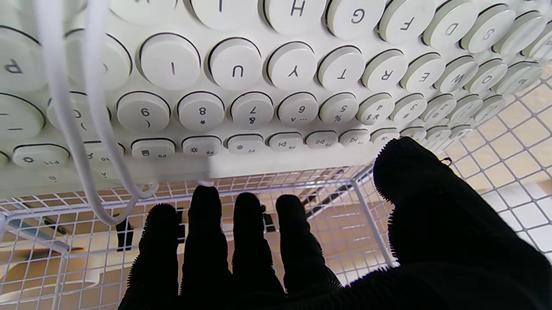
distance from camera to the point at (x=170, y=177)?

10.3 centimetres

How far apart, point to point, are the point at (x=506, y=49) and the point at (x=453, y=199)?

7.7 centimetres

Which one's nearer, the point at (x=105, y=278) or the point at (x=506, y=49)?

the point at (x=506, y=49)

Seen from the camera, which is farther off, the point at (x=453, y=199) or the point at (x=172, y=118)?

the point at (x=172, y=118)

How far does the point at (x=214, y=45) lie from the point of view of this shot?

6.9 centimetres

